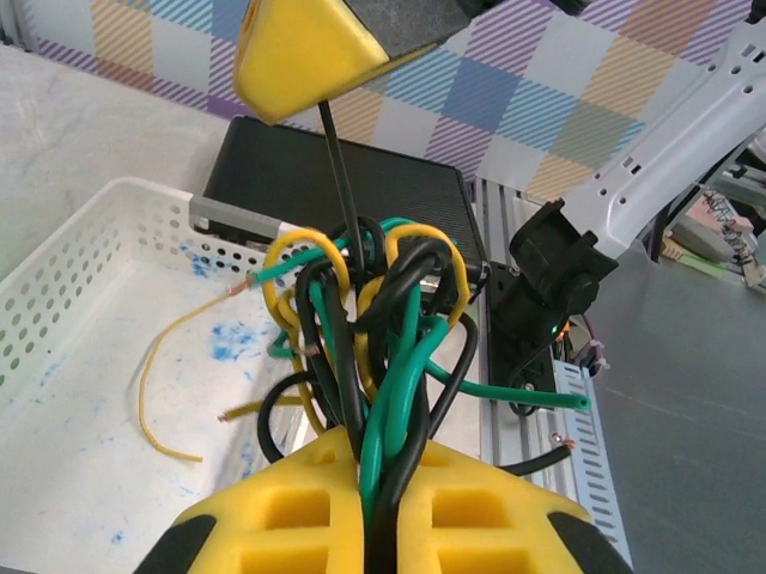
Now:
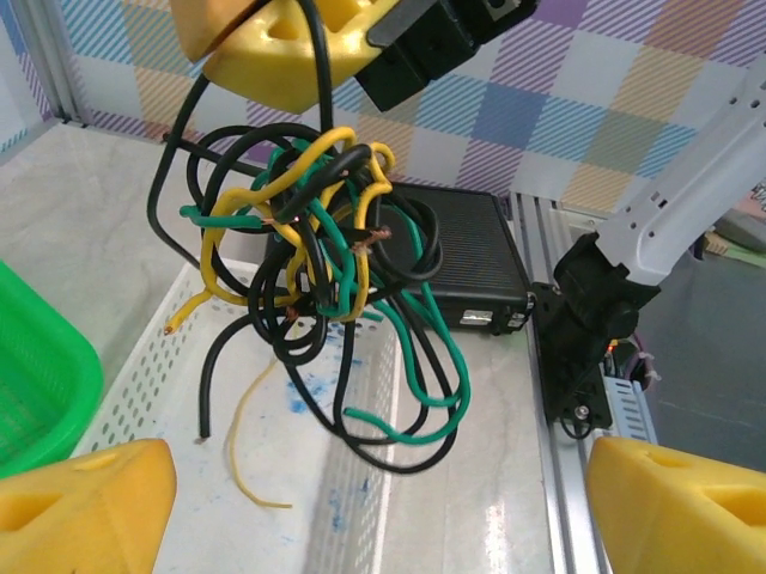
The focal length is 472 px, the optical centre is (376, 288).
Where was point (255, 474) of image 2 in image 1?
[160, 418]
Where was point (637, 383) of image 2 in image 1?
[586, 369]
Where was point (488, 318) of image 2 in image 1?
[437, 284]
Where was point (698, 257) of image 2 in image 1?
[654, 260]
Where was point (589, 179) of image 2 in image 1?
[555, 172]
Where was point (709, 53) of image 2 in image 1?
[680, 50]
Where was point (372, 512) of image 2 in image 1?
hidden
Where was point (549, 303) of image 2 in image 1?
[504, 282]
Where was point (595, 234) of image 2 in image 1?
[560, 202]
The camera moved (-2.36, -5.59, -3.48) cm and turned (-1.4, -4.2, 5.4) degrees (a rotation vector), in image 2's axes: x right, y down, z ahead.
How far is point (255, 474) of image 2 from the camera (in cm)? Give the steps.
In image 1: (160, 418)
Lens distortion: small
Without the rotation = (160, 418) rotated by (1.4, 4.2, -5.4) degrees = (214, 420)
Parallax in y = 420 - 474 = -54 px
Pixels from centre = 420 - 288 = 132 px
Depth = (focal length * move down - pixels from centre * move ahead) / parallax = (472 * (-5.59) - 132 * (-3.48)) / (-54) = (-2638.48 - (-459.36)) / (-54) = -2179.12 / (-54) = 40.4 cm
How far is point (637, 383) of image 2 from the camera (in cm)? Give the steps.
In image 1: (586, 369)
Lens distortion: small
Without the rotation = (586, 369) rotated by (1.4, 4.2, -5.4) degrees = (635, 338)
Parallax in y = 338 - 383 = -45 px
Pixels from centre = 338 - 288 = 50 px
Depth = (focal length * move down - pixels from centre * move ahead) / parallax = (472 * (-5.59) - 50 * (-3.48)) / (-45) = (-2638.48 - (-174)) / (-45) = -2464.48 / (-45) = 54.8 cm
